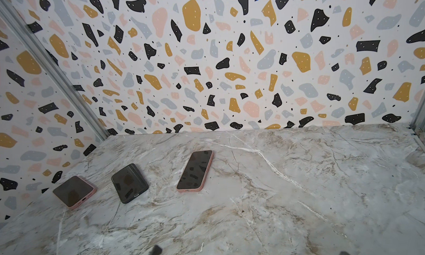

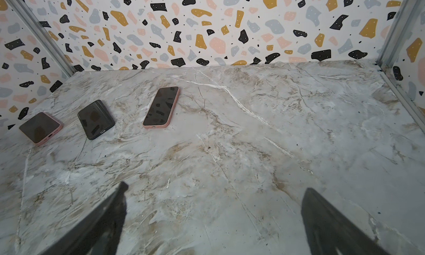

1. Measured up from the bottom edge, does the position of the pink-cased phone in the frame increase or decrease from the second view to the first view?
decrease
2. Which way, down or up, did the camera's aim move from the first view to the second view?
down
